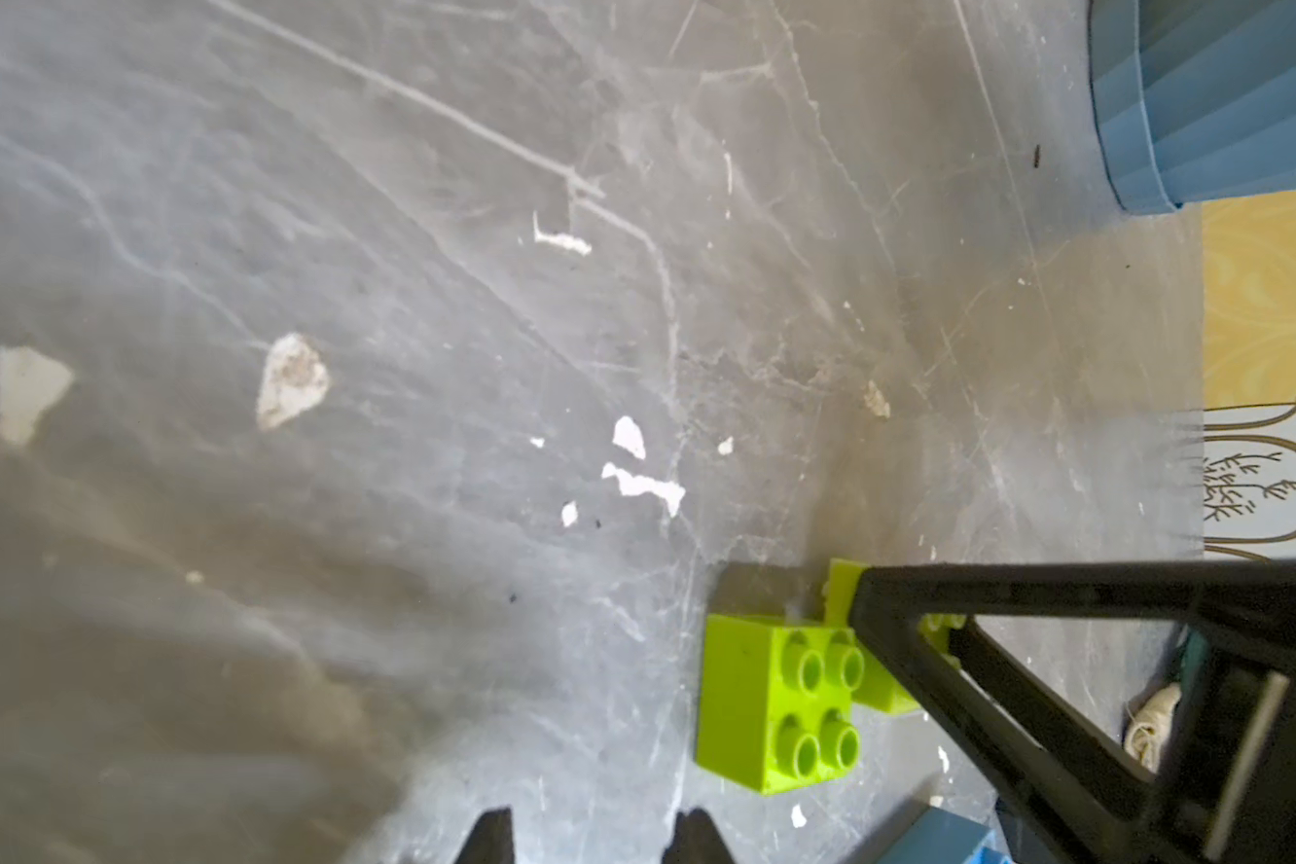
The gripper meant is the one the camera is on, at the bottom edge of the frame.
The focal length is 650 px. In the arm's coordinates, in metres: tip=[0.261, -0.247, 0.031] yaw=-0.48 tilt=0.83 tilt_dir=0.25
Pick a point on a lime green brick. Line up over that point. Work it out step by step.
Lime green brick: pixel (777, 740)
Where the gripper would land: (495, 790)
Offset right in the picture: about 0.057 m
Offset up in the picture: about 0.001 m
Picture right, in the arm's axes = (cos(yaw), sin(yaw)) = (cos(-0.48), sin(-0.48)) = (0.887, -0.462)
Picture up, in the arm's axes = (-sin(yaw), cos(yaw)) = (0.462, 0.887)
Move = offset right * picture right + offset up * picture up = 0.057 * (0.887, -0.462) + 0.001 * (0.462, 0.887) = (0.051, -0.025) m
New position = tip + move = (0.261, -0.247) + (0.051, -0.025) = (0.312, -0.272) m
Length of the move = sqrt(0.051^2 + (-0.025)^2) = 0.057 m
Lined up already (within 0.02 m)? 0.057 >= 0.02, so no
